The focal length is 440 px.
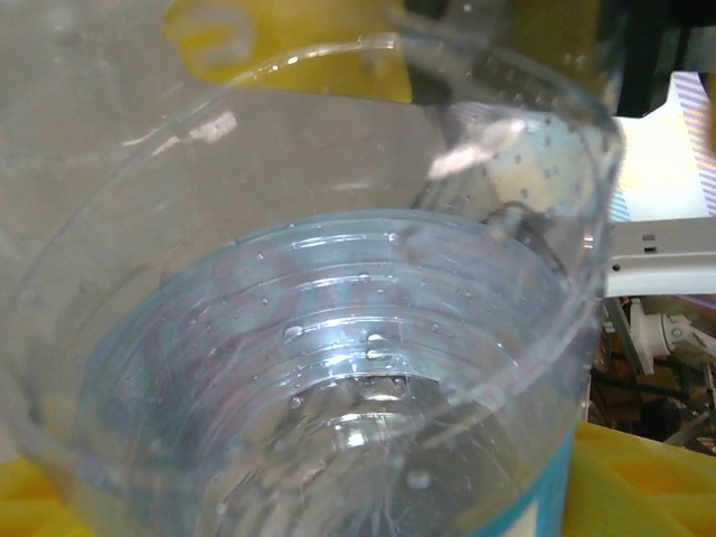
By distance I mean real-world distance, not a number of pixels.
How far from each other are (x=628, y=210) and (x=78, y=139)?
683mm

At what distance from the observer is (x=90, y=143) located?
247 mm

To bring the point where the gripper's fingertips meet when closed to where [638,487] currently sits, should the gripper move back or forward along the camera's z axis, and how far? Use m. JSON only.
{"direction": "back", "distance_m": 0.023}

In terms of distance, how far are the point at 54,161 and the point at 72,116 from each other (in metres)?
0.030

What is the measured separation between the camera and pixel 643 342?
1.155 m

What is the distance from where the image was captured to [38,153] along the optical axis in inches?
8.92

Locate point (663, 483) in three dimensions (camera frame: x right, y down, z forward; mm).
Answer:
(49, 34, 69)

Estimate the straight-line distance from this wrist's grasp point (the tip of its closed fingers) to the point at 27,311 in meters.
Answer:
0.201

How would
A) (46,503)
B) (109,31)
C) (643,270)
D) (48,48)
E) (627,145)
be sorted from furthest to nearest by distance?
(627,145) → (643,270) → (109,31) → (48,48) → (46,503)

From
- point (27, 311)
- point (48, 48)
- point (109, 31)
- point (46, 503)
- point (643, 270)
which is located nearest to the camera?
point (46, 503)

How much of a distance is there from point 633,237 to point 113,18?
39.3 cm

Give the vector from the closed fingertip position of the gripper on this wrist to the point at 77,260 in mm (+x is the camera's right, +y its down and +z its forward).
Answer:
(-147, -40, 140)

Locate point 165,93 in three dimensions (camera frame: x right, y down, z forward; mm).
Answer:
(-123, -117, 288)

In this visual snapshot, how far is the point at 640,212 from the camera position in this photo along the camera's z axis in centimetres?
63.2

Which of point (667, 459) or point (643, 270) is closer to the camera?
point (667, 459)

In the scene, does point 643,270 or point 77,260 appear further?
point 643,270

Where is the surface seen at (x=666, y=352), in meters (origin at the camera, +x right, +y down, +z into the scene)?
(0.833, 0.219, 1.150)

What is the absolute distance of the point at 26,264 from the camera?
0.215m

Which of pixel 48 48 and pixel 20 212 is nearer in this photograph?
pixel 20 212

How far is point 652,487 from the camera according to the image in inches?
2.76

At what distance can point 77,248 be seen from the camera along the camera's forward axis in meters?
0.233

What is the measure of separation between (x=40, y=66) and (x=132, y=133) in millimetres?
54

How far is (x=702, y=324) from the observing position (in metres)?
1.110

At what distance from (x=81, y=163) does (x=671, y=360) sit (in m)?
1.401

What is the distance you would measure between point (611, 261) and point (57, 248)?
14.45 inches

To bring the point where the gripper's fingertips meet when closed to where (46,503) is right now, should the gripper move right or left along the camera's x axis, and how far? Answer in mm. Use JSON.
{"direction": "left", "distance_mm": 42}

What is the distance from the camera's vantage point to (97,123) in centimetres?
25.2
